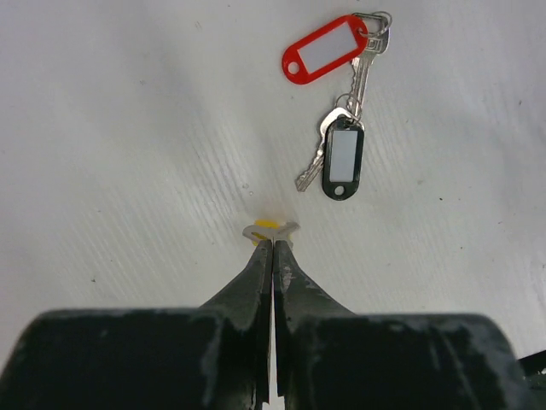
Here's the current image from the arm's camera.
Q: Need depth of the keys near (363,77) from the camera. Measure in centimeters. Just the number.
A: 18.3
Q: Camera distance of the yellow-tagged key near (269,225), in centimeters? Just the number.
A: 20.3
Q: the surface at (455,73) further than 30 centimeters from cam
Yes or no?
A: No
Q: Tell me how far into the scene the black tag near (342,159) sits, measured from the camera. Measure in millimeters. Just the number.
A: 193
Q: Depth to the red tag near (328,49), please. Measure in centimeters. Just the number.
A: 17.7
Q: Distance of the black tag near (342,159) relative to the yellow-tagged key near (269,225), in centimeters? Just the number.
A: 5.8
